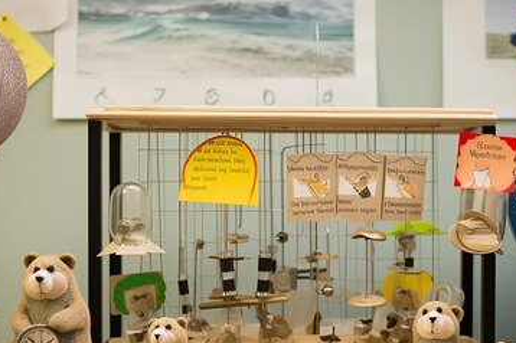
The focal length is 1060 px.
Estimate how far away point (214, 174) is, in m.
1.77
